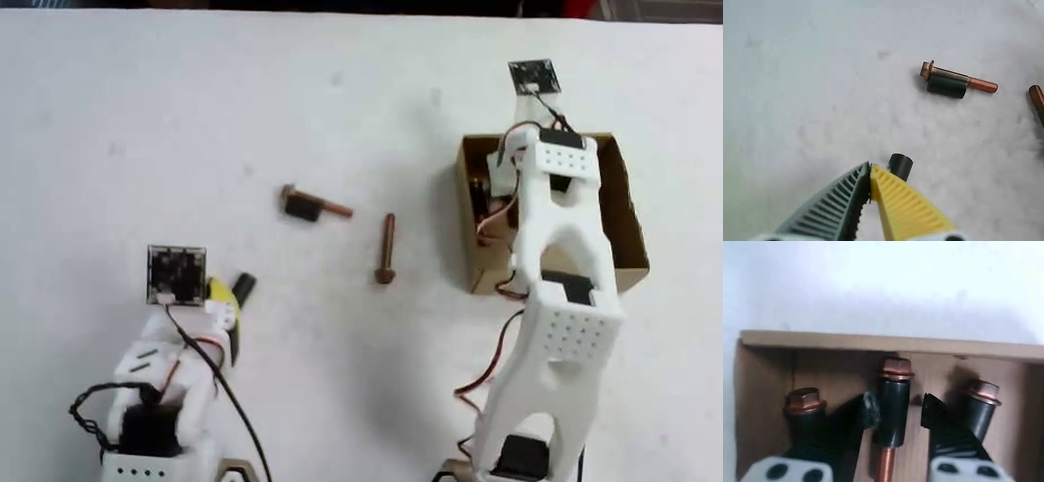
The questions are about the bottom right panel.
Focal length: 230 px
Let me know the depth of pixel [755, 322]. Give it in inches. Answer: 4.9 inches
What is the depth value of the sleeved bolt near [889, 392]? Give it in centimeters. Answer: 11.9 centimeters
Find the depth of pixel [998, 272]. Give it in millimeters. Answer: 136 millimeters
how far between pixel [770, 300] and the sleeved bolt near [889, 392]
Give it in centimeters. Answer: 8.2 centimeters
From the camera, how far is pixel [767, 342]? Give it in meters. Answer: 0.081 meters
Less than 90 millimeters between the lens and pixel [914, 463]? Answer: No
